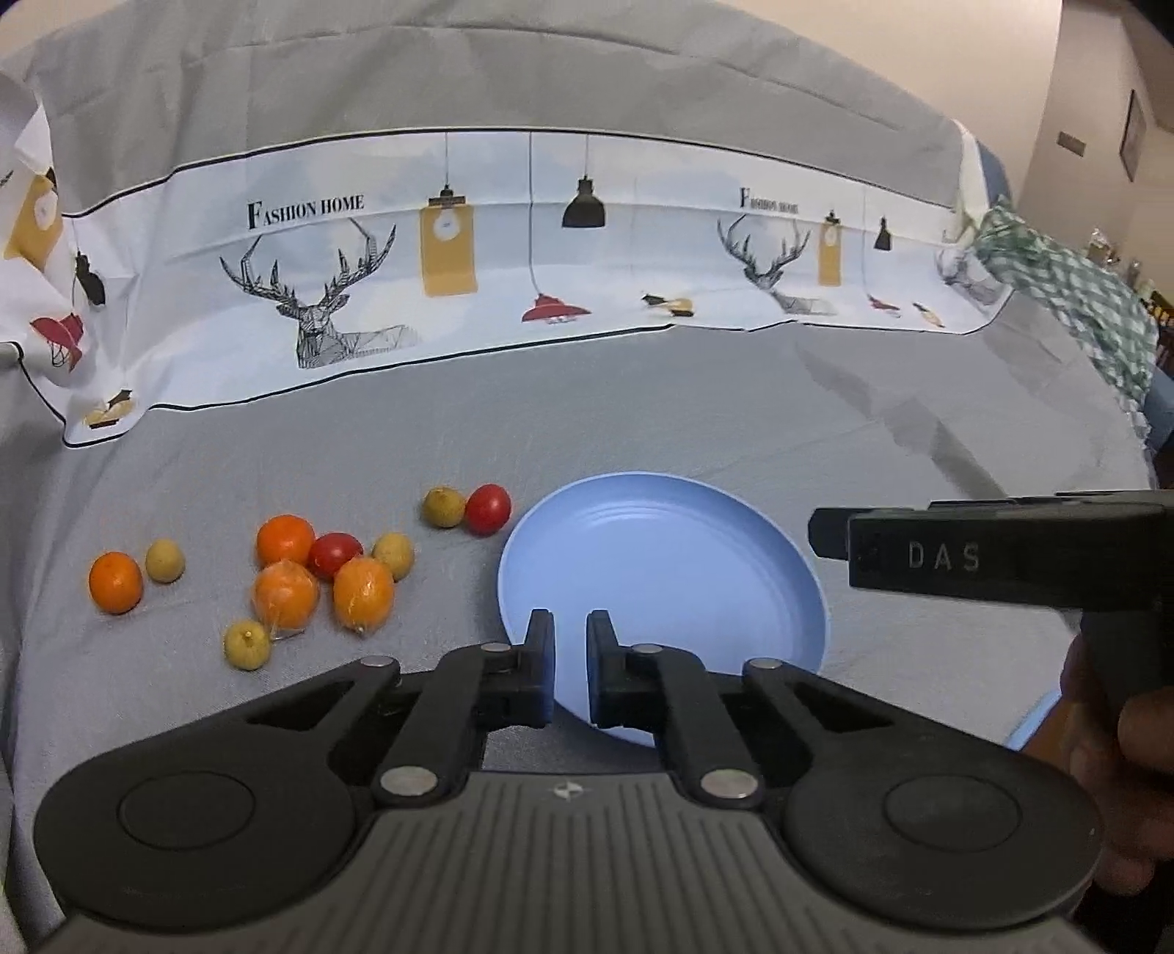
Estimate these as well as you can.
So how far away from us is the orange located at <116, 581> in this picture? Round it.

About 10 inches.

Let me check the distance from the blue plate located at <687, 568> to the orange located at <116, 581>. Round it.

About 15 inches.

